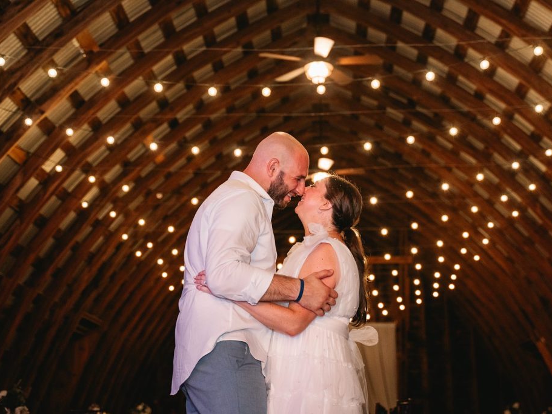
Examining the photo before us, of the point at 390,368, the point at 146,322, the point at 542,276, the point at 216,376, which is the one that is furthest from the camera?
the point at 146,322

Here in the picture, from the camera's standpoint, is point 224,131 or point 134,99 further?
point 224,131

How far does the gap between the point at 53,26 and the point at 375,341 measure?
7111 mm

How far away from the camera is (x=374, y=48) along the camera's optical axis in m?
12.0

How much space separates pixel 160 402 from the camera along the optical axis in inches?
809

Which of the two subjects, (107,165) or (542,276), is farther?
(542,276)

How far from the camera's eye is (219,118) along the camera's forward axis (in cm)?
1369

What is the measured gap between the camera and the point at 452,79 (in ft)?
39.6

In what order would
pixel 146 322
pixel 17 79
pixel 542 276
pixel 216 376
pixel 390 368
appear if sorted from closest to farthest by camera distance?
pixel 216 376 → pixel 17 79 → pixel 390 368 → pixel 542 276 → pixel 146 322

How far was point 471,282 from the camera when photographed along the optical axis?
18.2m

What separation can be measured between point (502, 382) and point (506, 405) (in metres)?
0.69

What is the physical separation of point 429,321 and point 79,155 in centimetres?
1300

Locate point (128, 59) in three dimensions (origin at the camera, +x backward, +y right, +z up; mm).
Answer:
(-10733, -2292, 2293)

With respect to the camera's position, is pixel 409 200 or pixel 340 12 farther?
pixel 409 200

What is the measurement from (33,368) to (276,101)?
23.9 feet

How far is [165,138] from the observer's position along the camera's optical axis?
12.6 metres

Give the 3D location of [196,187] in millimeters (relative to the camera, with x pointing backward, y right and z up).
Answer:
(-15176, -1743, 426)

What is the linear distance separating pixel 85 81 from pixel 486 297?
11846 millimetres

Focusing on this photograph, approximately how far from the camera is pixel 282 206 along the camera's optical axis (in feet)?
9.37

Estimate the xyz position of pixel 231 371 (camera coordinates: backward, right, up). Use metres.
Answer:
(-2.36, -0.15, -0.56)

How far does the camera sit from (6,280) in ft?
38.3

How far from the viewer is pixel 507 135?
11.5 meters

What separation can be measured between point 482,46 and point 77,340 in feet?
37.3
